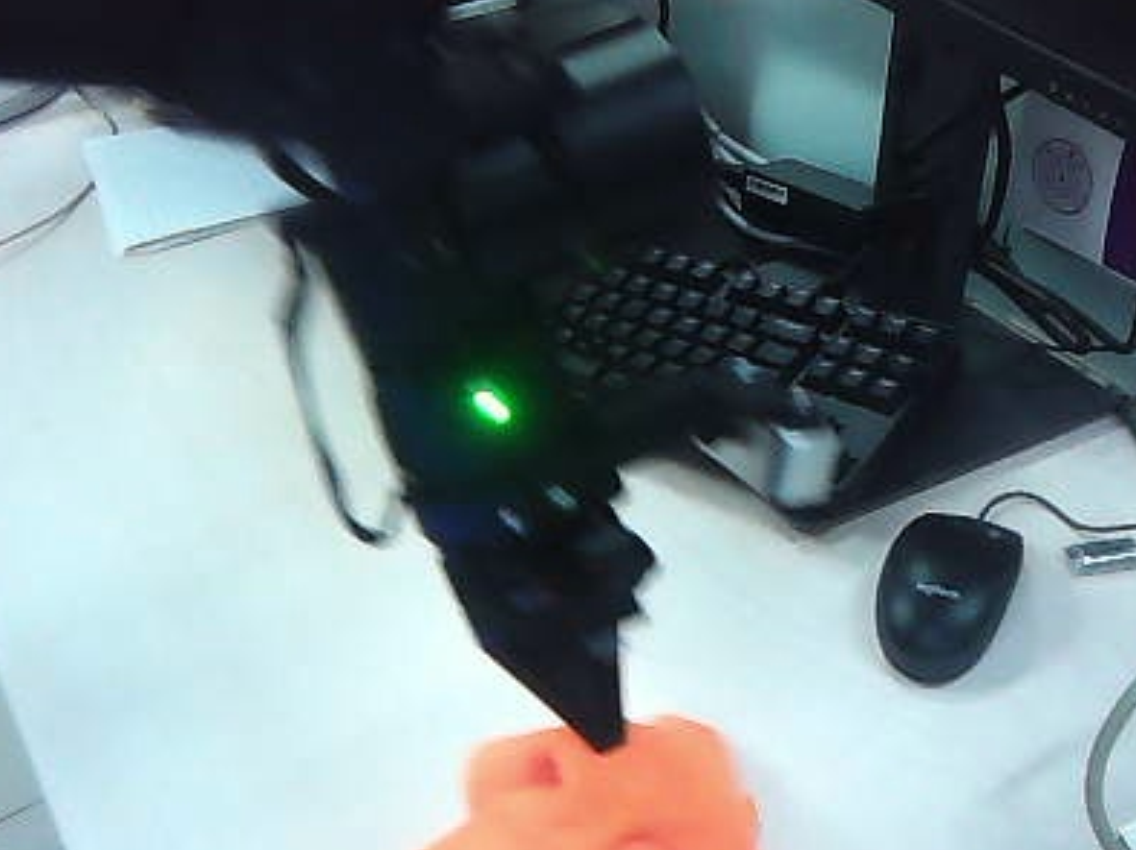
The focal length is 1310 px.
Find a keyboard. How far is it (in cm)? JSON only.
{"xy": [664, 315], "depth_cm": 76.8}
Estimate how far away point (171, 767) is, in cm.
59.3
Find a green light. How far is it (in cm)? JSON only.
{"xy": [491, 407], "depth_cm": 37.3}
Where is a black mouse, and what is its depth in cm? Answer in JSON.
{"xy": [952, 566], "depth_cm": 61.8}
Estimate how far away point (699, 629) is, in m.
0.642
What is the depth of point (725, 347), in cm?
74.1
